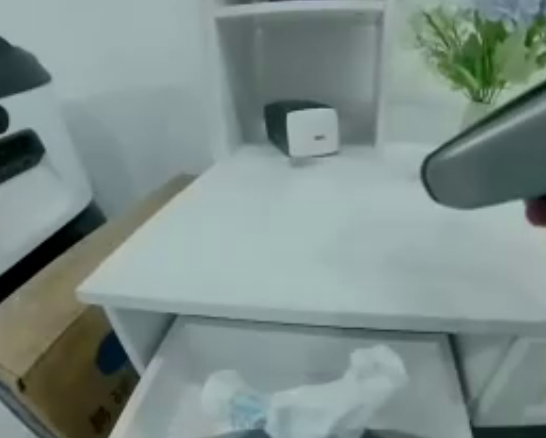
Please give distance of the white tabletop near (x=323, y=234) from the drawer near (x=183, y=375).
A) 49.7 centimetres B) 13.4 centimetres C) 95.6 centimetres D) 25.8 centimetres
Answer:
D
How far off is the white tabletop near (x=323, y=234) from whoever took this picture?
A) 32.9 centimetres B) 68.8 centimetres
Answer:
A
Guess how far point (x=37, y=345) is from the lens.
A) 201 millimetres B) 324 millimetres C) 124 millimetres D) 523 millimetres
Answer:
B
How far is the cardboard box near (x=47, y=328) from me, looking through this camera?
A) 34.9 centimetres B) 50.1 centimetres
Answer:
A
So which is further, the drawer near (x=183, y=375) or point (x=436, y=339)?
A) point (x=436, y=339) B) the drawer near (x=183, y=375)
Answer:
B
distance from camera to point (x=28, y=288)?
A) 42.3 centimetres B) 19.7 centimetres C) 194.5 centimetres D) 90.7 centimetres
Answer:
A
